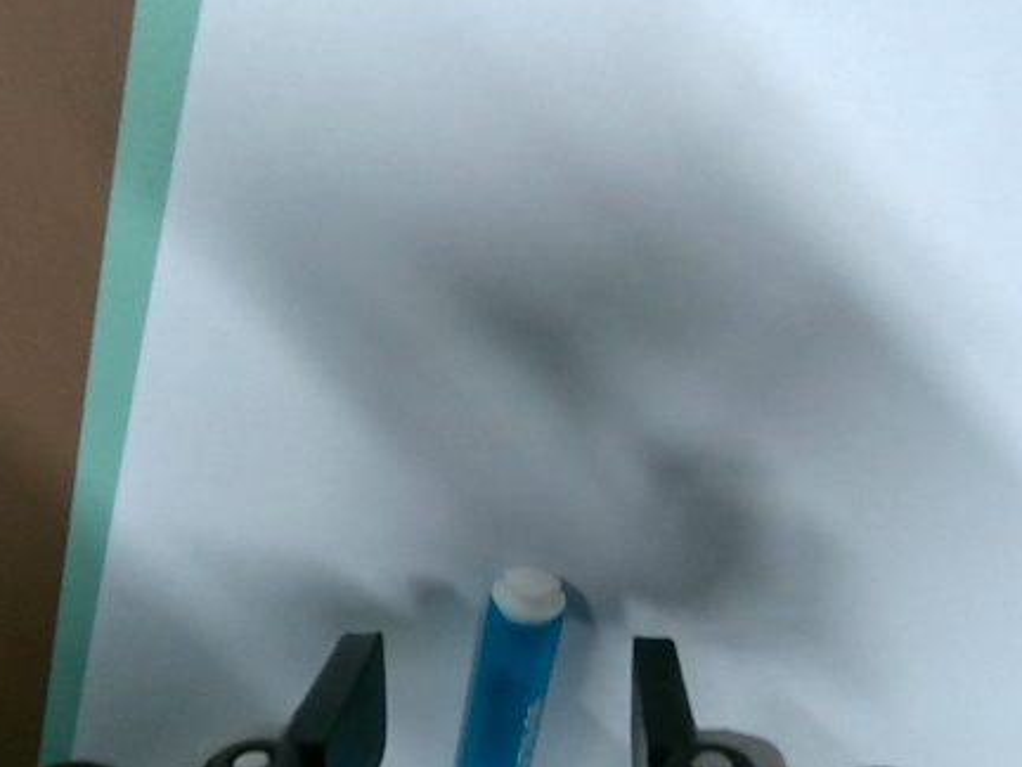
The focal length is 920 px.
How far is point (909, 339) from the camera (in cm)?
17.7
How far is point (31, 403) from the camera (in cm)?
19.4
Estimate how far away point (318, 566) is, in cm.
19.6
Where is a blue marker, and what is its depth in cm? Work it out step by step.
Pixel: (524, 621)
Edges: (462, 741), (531, 756)
Span in pixels = √((531 − 462)² + (756 − 741)²) = 71 px
Physical span ≈ 1.5 cm
Distance from the camera = focal length × physical span ÷ span in pixels = 920 × 1.5 ÷ 71 = 19.4 cm
